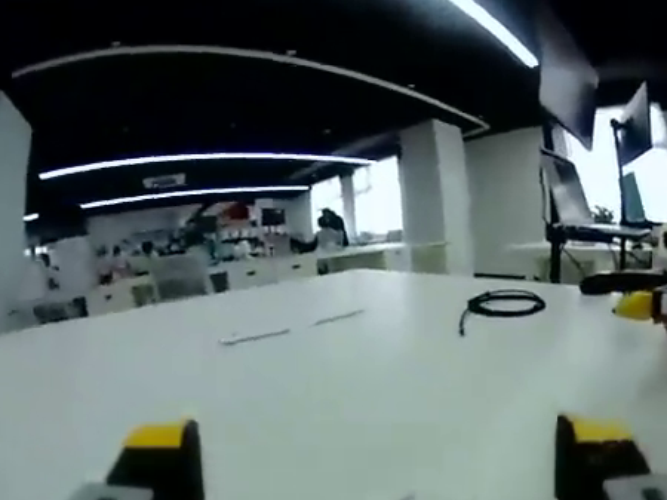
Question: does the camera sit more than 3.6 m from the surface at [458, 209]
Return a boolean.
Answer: true

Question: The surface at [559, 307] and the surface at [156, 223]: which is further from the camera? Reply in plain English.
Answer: My answer is the surface at [156, 223].

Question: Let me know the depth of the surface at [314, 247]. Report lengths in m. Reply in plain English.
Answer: Its depth is about 3.64 m.

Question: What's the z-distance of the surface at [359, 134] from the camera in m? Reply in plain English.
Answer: Roughly 5.14 m.

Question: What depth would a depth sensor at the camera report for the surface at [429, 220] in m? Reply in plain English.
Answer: That's 4.66 m.

